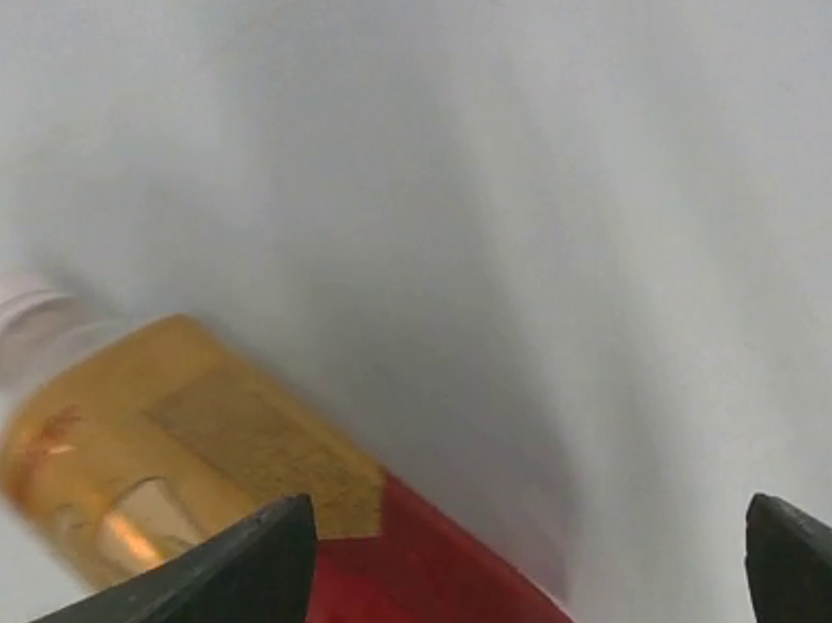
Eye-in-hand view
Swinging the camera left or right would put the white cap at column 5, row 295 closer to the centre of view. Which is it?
Left.
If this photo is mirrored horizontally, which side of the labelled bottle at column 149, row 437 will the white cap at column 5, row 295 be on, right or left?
Right.
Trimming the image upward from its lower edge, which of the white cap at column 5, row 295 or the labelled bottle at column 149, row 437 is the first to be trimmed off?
The labelled bottle.
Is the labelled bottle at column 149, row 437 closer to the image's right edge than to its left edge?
No.
